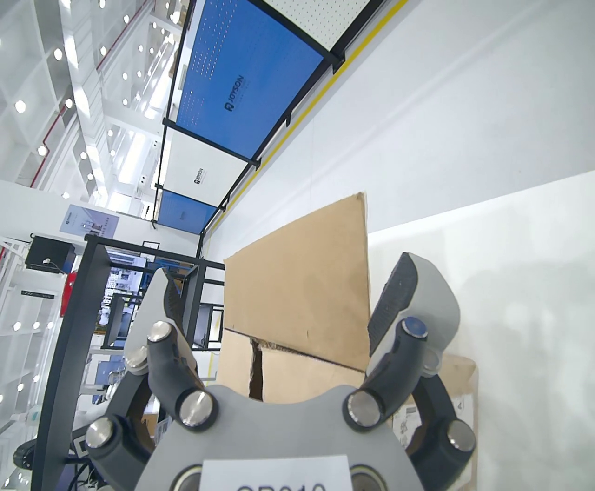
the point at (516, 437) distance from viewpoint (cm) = 17
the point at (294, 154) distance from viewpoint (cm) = 200
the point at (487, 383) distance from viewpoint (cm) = 20
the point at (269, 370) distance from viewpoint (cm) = 22
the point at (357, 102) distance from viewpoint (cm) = 141
